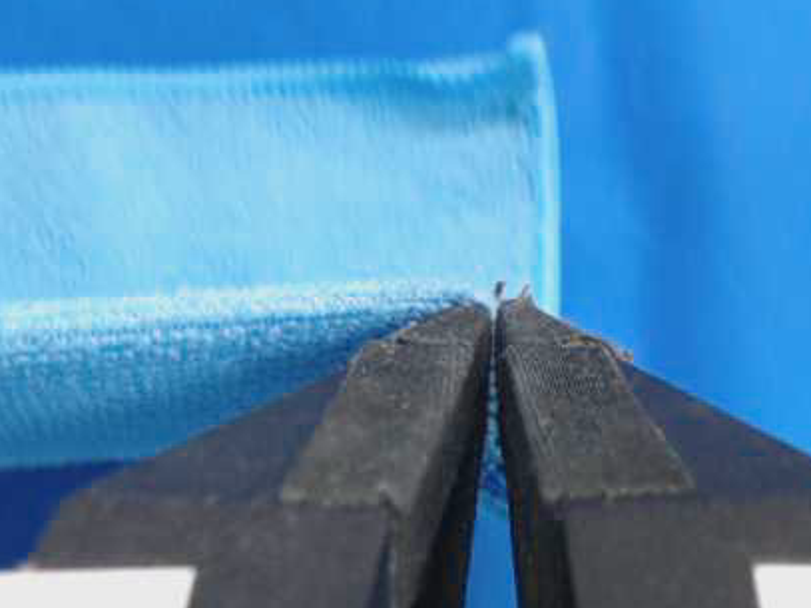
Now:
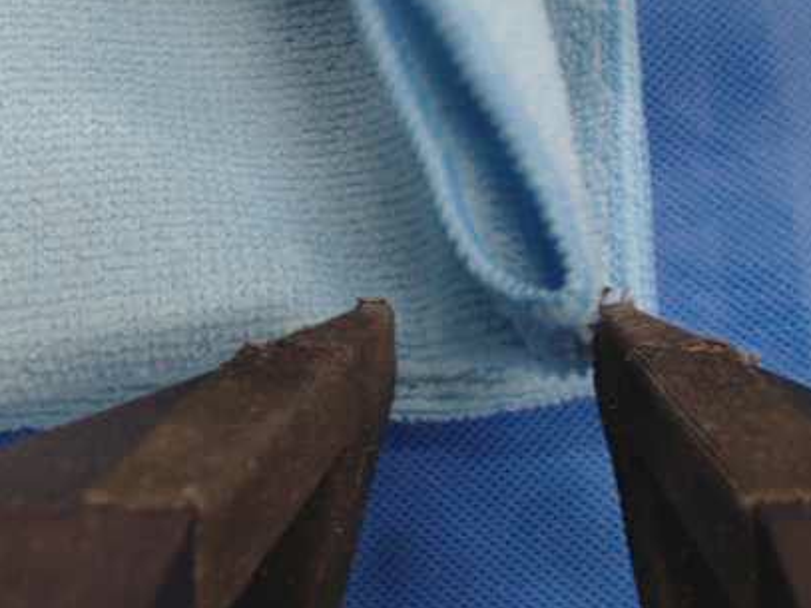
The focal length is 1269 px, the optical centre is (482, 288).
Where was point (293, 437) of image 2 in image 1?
on the gripper
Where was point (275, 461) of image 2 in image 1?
on the gripper
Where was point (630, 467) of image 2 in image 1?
on the gripper
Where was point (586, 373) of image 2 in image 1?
on the gripper
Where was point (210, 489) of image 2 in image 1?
on the gripper
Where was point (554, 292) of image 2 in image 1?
moved
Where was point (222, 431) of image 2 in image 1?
on the gripper
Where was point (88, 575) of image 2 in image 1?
on the gripper
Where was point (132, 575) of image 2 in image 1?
on the gripper
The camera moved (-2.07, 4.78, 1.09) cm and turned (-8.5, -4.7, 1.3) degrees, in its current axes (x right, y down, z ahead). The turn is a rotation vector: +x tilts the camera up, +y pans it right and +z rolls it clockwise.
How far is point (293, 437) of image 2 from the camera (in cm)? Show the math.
Same point in image 1: it moves with the camera, so can't triangulate
Depth by eye ≈ 11.1 cm
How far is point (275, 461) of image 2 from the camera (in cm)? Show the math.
Same point in image 1: it moves with the camera, so can't triangulate
Depth by eye ≈ 10.4 cm
